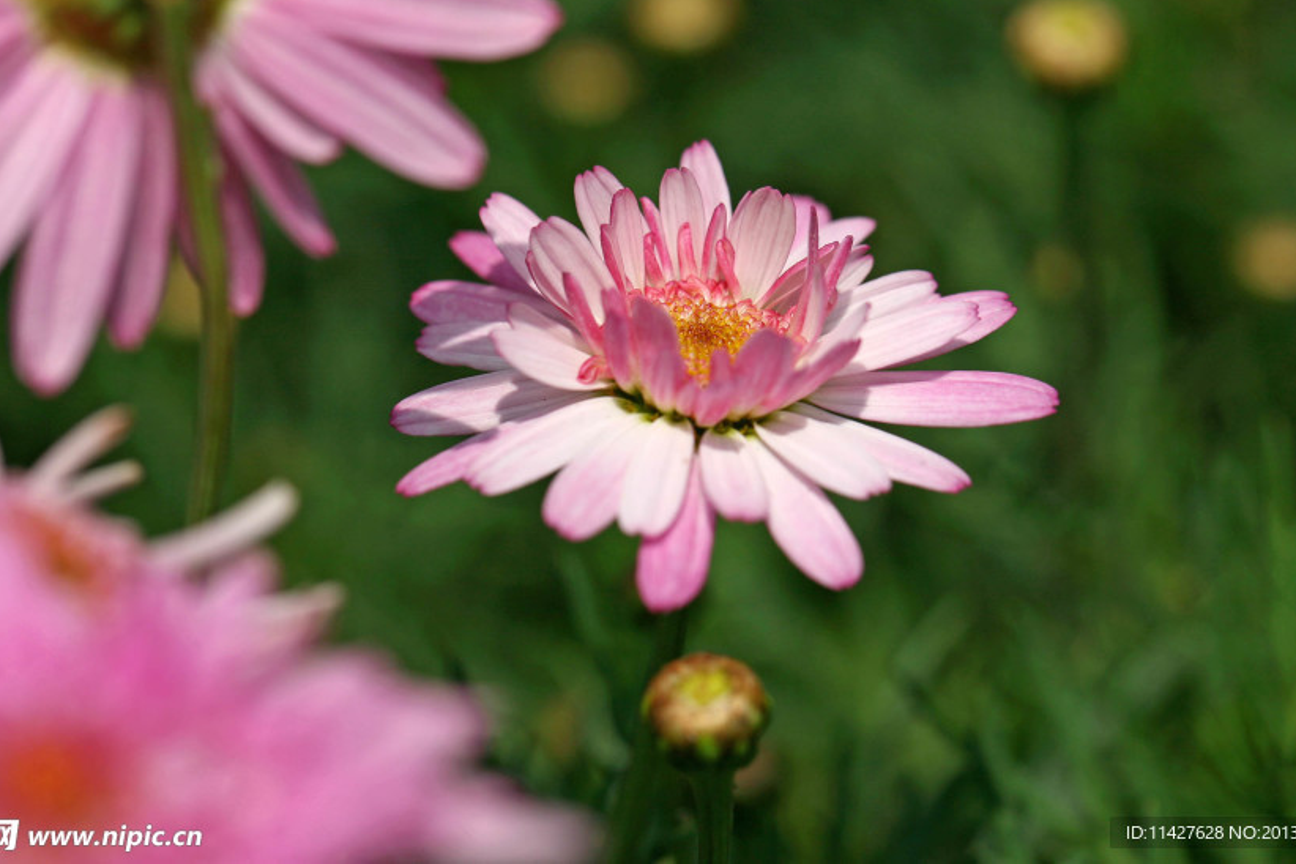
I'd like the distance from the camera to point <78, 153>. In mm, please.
154 millimeters
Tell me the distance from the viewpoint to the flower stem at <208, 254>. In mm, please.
143 millimeters
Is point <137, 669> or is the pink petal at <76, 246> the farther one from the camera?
the pink petal at <76, 246>
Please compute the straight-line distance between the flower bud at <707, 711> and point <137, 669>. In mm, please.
50 millimeters
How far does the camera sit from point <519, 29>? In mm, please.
154 millimeters
